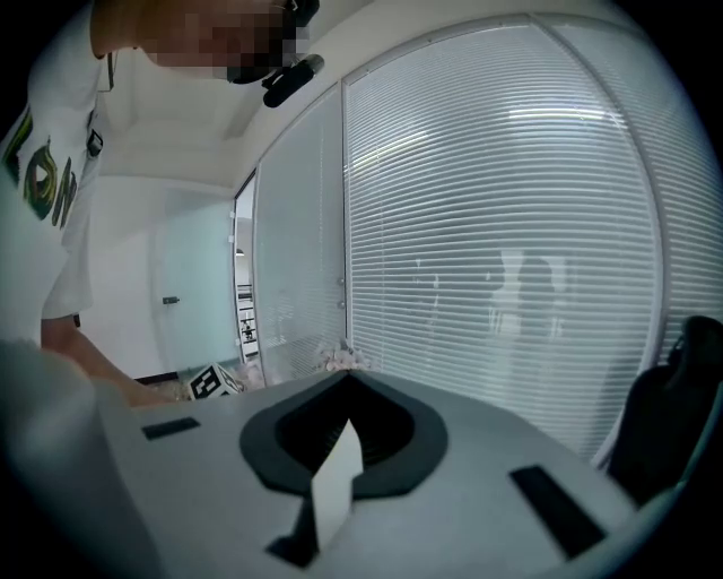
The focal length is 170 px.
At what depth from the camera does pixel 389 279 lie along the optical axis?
0.599 meters

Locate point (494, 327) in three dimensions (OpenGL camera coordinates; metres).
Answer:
(0.379, -0.113, -0.399)

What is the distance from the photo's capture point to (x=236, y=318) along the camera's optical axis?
6.767ft

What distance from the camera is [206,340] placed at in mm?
1756

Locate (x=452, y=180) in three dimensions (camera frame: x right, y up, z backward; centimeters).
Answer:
(28.7, 32.8, -43.6)

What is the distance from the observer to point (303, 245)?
0.900 meters

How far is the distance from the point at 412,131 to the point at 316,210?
0.560m

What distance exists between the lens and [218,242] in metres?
1.845

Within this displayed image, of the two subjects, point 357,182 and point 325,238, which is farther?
point 325,238

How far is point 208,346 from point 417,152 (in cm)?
285.0

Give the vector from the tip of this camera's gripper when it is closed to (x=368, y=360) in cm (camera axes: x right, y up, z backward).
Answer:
(4.4, -21.5, -49.0)

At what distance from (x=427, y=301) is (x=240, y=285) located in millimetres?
2493

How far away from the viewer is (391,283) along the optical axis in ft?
1.952

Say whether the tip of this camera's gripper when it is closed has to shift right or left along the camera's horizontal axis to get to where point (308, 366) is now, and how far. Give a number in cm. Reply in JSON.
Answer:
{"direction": "left", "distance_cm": 29.3}

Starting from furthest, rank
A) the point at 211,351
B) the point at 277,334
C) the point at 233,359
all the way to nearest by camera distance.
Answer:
the point at 233,359 > the point at 211,351 > the point at 277,334

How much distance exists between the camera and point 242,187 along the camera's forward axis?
66.01 inches

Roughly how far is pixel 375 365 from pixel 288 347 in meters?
0.734

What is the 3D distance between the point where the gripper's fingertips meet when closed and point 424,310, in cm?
47.5

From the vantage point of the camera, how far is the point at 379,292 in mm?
629

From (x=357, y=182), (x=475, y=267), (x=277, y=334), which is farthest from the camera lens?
(x=277, y=334)

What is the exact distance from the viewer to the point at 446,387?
480 millimetres

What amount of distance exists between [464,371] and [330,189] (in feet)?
3.002

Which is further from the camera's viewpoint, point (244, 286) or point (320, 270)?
point (244, 286)

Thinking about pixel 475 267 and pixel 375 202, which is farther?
pixel 375 202

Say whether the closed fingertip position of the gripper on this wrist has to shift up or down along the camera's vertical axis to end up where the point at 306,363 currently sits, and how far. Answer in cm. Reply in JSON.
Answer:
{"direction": "down", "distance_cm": 41.4}

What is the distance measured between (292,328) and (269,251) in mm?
603

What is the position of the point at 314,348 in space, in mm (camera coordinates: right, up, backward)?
(-244, -341, -896)
